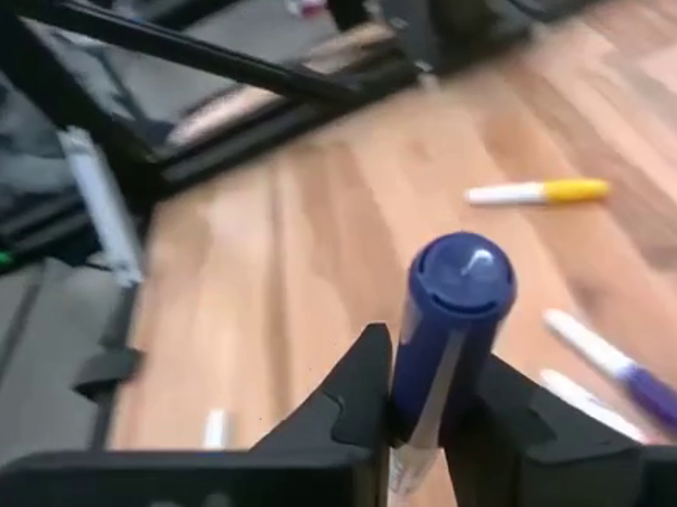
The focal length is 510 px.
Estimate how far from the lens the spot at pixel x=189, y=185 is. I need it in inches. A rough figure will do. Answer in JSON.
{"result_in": 21}
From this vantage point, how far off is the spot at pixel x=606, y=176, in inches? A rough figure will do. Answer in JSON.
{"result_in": 13}
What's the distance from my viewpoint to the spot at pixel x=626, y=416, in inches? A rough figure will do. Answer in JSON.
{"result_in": 9}
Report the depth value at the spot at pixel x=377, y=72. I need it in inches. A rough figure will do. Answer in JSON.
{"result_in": 19}
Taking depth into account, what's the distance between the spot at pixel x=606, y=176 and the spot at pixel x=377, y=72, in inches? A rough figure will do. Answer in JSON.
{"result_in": 10}
